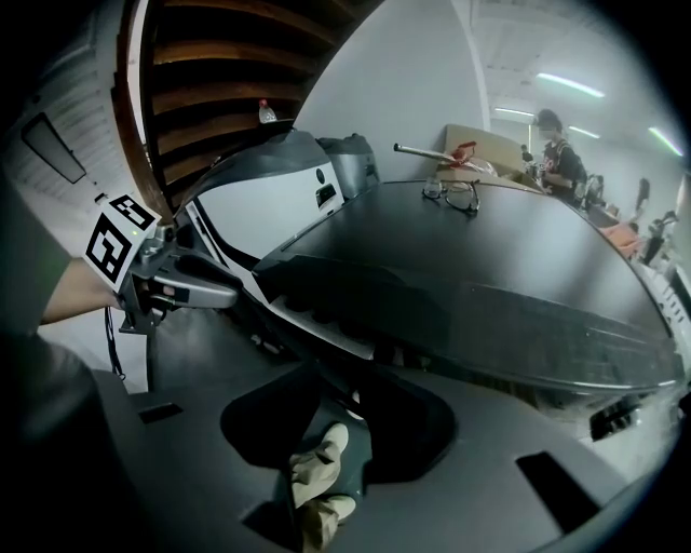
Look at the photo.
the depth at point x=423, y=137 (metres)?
0.948 m.
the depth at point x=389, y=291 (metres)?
0.123 m.
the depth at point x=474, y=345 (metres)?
0.089 m.
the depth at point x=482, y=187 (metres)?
0.291 m.
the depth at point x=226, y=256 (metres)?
0.487 m.
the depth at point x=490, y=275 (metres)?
0.114 m.
